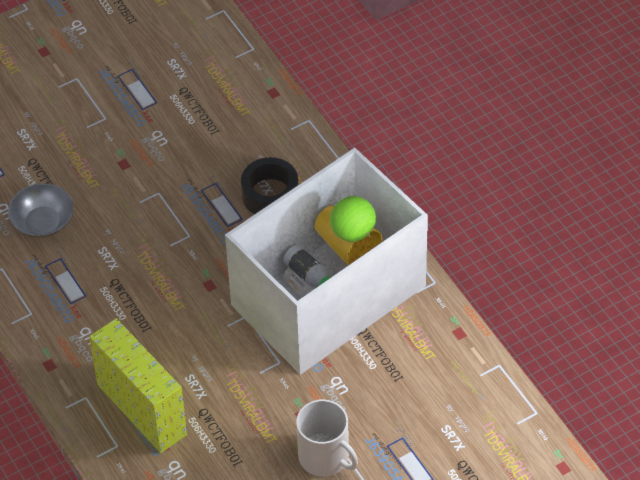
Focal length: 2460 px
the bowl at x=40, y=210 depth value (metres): 4.66
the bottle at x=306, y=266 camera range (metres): 4.46
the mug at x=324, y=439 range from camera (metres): 4.35
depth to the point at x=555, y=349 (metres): 5.44
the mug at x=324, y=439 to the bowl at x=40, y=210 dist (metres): 0.74
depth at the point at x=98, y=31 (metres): 4.93
